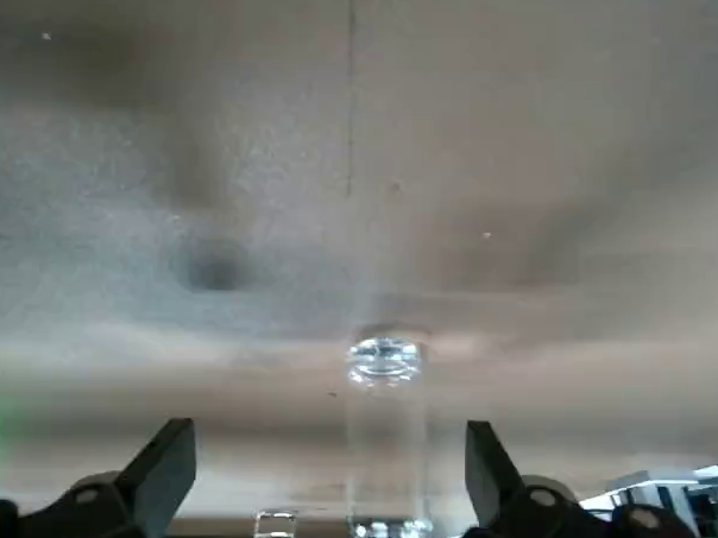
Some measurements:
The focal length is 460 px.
<question>Is the spot at pixel 503,463 farther from the camera than the sample vial at pixel 385,442, or is it the other way around?</question>
<answer>The sample vial at pixel 385,442</answer>
<question>What's the range from the camera to the spot at pixel 673,116?</question>
<answer>Around 85mm</answer>
<question>Please compare the spot at pixel 385,328 and the spot at pixel 137,472 and say which is nearer to the camera.</question>
<answer>The spot at pixel 137,472</answer>
<question>How far from the camera would you say the spot at pixel 410,26 is?</question>
<answer>Around 71mm</answer>
<question>Depth-wise, the spot at pixel 395,507 or the spot at pixel 698,200: which comes first?</question>
<answer>The spot at pixel 698,200</answer>
